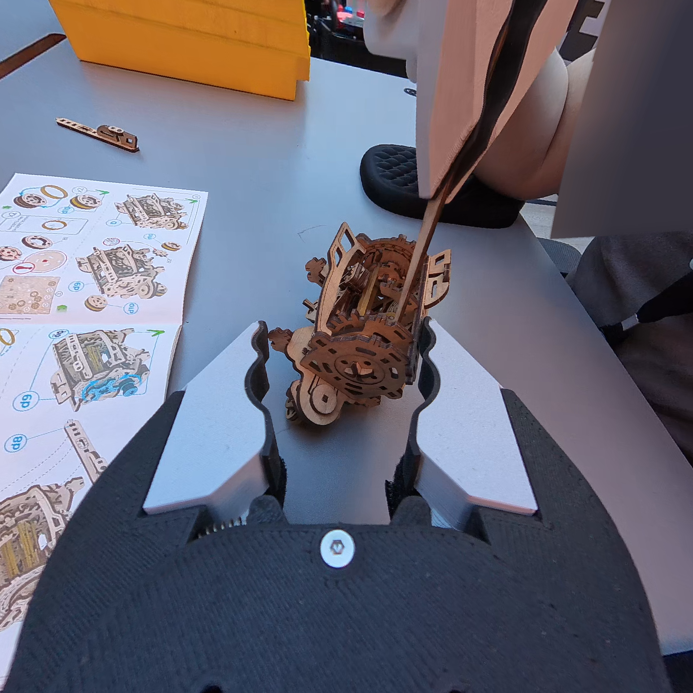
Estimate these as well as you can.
Query: Tell me if the point at (485, 420) is nearer to the camera than 5.1 cm. Reply YES or NO.
Result: NO
Query: How much distance lies between the point at (485, 420) and the point at (438, 208), point to point?
Result: Roughly 7.9 cm
Query: please estimate depth for the point at (170, 263)
Result: Roughly 20.5 cm
Query: Compared with the point at (79, 285), is the point at (534, 92) closer to the camera? Reply YES or NO.
Result: NO
Query: If I'm looking through this camera, how far away is the point at (22, 392)?
Result: Roughly 14.4 cm
Query: does the point at (366, 431) sit further than 30 cm away from the lens
Reply YES or NO.
Result: NO
Query: Would the point at (438, 208) be more than 20 cm from the camera in this shot? Reply YES or NO.
Result: NO
